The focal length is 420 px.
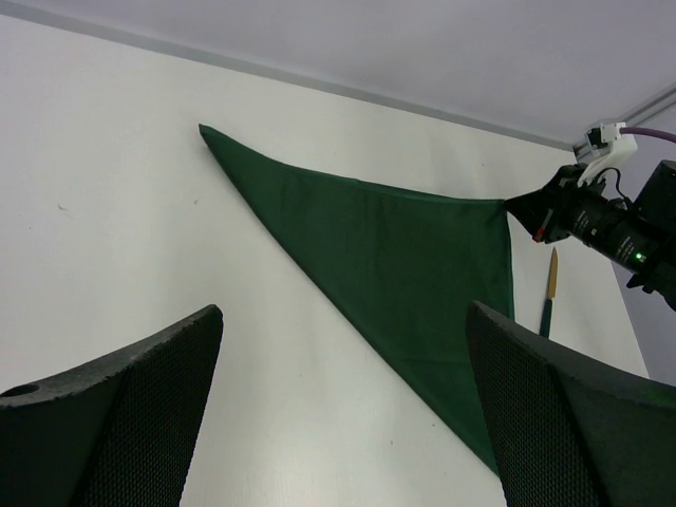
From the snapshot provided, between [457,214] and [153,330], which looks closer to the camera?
[153,330]

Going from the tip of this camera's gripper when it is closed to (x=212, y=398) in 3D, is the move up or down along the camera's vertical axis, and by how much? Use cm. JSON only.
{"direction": "down", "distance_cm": 12.4}

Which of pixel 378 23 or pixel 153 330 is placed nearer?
pixel 153 330

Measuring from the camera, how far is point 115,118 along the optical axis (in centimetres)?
46.6

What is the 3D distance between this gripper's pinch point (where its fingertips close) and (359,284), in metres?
0.382

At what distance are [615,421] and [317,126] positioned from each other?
57.4 cm

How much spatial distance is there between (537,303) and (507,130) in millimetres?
356

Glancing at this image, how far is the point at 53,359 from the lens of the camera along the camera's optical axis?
0.366 m

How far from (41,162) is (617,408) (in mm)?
510

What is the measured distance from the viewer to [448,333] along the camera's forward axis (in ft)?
1.861

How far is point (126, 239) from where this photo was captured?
0.428 metres

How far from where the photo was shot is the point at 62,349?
0.372 metres

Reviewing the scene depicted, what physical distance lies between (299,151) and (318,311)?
0.722ft

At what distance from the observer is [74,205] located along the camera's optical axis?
0.417 metres

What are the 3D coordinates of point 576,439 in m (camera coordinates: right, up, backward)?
(0.044, -0.035, -0.078)

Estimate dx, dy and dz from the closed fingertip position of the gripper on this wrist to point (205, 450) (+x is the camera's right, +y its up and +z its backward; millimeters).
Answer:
(-131, -167, -245)

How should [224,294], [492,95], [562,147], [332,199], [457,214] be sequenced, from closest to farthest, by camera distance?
[224,294], [332,199], [457,214], [492,95], [562,147]

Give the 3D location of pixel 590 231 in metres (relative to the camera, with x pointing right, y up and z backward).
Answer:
(0.291, 0.029, -0.486)

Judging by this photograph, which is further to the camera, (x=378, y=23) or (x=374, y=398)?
(x=378, y=23)

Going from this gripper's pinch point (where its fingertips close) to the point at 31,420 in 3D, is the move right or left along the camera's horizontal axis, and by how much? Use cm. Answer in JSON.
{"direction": "left", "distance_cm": 4.3}

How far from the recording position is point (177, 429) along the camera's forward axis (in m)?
0.110

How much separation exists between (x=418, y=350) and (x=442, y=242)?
6.74 inches

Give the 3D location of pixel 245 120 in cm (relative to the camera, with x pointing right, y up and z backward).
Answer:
(-12.9, 17.7, -54.2)

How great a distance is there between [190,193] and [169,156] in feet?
0.168

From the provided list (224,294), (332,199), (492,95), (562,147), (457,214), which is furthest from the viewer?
(562,147)

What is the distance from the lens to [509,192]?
2.428 feet

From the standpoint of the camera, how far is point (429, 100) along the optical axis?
2.352 feet
